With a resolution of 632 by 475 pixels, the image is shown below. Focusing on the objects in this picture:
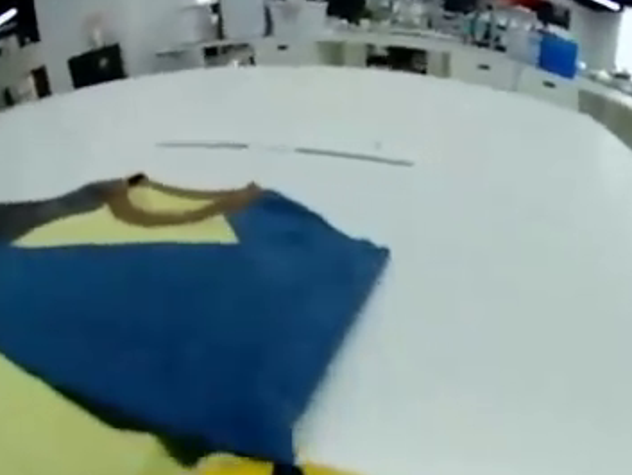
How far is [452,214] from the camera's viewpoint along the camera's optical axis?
0.878 feet

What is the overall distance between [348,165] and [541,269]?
191 millimetres

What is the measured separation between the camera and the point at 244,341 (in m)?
0.161

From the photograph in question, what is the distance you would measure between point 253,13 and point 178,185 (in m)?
2.214

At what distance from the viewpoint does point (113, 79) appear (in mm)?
2125

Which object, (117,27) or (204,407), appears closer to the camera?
(204,407)

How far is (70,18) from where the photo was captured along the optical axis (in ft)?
6.677

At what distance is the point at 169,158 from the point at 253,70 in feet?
1.825

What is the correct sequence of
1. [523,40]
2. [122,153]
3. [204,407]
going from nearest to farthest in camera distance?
[204,407]
[122,153]
[523,40]

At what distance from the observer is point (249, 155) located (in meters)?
0.366

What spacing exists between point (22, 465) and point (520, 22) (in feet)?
19.087

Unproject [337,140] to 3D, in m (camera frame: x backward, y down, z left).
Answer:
(-0.395, -0.104, -0.024)

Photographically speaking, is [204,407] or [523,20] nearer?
[204,407]

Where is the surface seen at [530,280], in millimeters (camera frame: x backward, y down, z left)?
(-204, 22, -133)

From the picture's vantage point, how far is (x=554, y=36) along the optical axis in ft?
5.523

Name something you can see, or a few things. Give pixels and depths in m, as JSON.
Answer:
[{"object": "garment", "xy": [49, 364], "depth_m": 0.146}, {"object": "white counter", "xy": [550, 293], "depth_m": 0.195}]

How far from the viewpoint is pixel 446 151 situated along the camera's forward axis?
1.246 ft

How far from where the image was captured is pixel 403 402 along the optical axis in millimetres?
140
